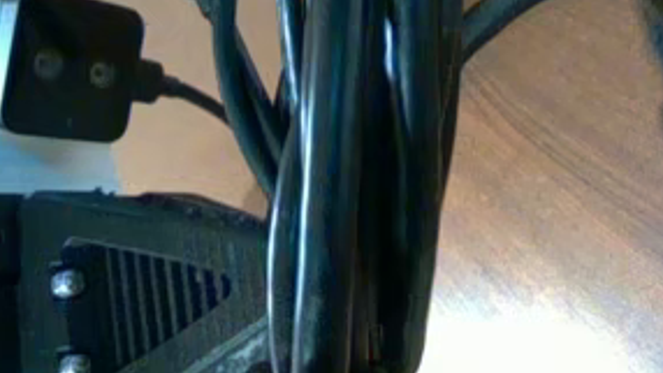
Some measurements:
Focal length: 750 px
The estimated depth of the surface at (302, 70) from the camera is 3.6 inches.
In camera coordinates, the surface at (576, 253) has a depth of 19.2 inches.
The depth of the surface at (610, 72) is 19.8 inches.
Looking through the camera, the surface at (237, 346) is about 6.3 inches away.
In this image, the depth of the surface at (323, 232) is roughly 3.5 inches.
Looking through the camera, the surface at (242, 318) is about 6.3 inches away.
